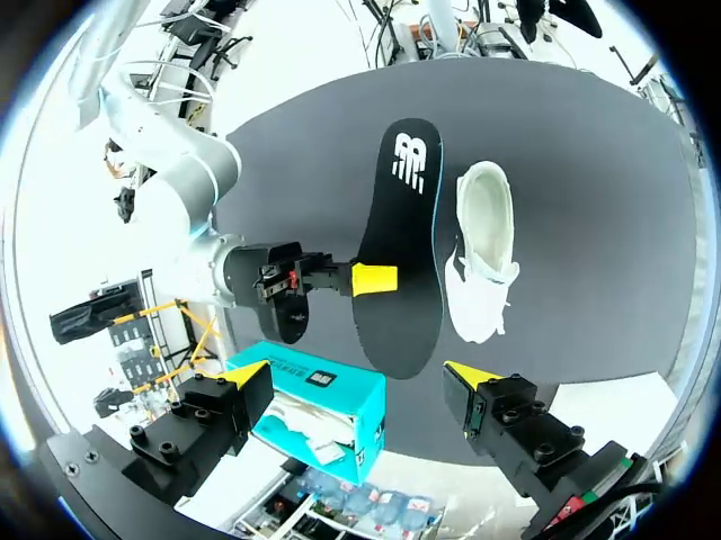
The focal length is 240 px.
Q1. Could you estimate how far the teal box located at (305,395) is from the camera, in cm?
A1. 43.3 cm.

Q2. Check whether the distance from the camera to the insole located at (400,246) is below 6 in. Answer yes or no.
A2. No.

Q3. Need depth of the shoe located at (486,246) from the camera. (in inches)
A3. 12.7 in.

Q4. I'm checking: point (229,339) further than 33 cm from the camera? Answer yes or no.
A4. Yes.

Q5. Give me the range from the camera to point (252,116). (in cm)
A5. 150.6 cm.

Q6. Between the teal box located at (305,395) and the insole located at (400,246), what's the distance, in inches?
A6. 15.0 in.

